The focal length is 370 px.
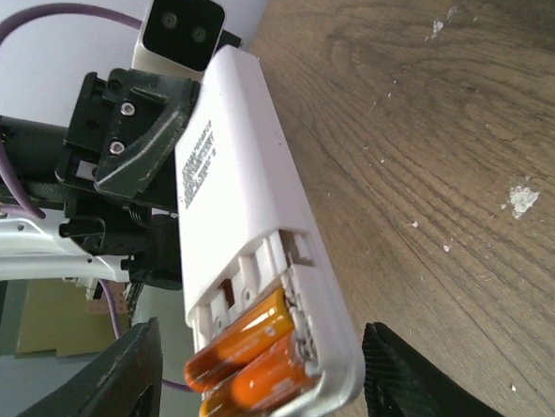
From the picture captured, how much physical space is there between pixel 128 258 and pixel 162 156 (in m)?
0.315

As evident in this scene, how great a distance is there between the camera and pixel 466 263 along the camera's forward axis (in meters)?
0.255

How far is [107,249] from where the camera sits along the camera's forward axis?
12.80 inches

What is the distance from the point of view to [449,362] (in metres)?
0.254

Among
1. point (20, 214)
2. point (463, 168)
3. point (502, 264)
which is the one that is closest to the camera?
point (502, 264)

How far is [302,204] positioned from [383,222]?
243 millimetres

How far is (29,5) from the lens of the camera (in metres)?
0.515

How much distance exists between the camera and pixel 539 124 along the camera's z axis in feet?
0.755

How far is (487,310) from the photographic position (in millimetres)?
239

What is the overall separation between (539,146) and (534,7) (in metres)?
0.095

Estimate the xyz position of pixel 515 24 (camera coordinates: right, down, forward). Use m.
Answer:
(0.162, -0.125, 0.252)

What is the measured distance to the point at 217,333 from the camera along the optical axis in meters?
0.096

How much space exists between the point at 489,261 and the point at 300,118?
276 millimetres

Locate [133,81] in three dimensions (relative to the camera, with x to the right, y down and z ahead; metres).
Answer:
(-0.073, -0.065, 0.184)

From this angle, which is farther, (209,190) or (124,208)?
(124,208)

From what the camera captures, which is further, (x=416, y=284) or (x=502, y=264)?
(x=416, y=284)

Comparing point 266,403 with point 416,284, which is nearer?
point 266,403

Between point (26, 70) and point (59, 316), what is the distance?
3411 mm

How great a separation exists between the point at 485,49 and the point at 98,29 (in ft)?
1.805

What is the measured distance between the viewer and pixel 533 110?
234 millimetres

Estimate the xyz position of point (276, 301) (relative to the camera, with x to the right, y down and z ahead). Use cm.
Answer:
(0.0, 2.0, 7.7)

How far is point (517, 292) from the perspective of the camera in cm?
22.6

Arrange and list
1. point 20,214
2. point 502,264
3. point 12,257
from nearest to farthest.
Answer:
point 502,264
point 20,214
point 12,257
